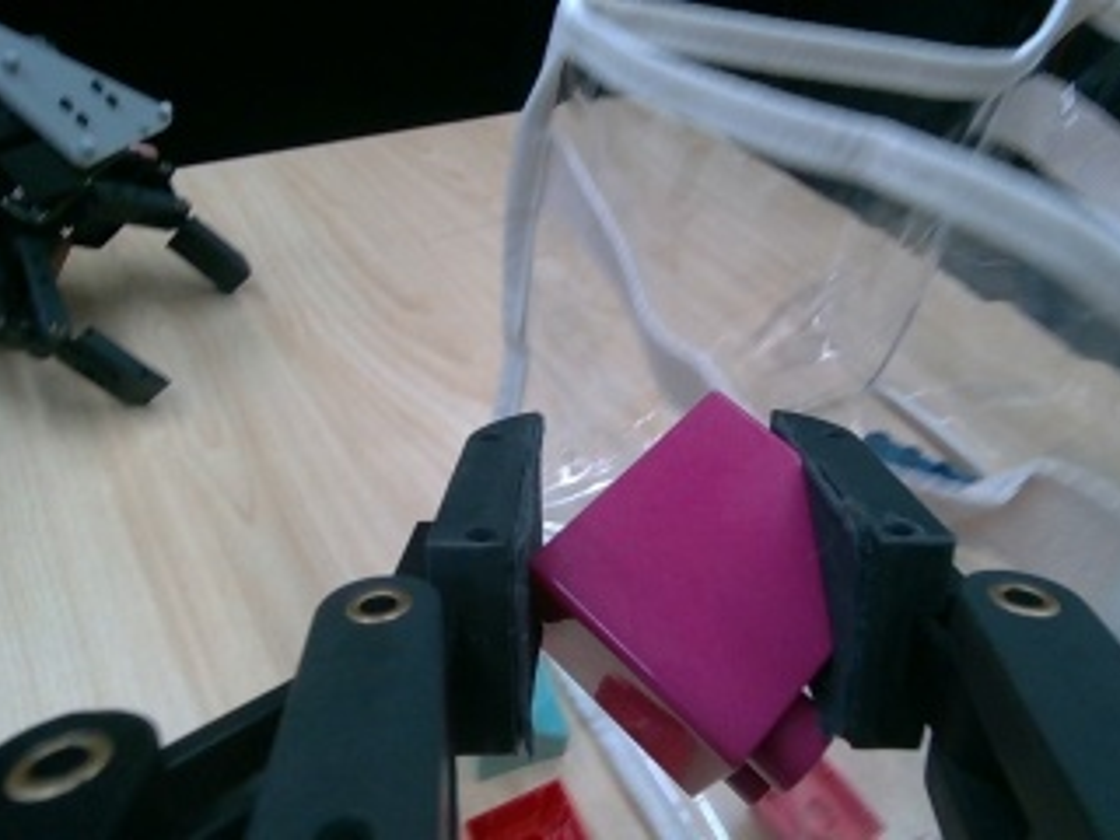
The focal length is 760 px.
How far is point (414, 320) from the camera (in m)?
0.423
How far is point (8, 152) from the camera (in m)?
0.303
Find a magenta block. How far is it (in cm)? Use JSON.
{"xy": [680, 568], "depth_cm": 8.6}
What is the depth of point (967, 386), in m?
0.435
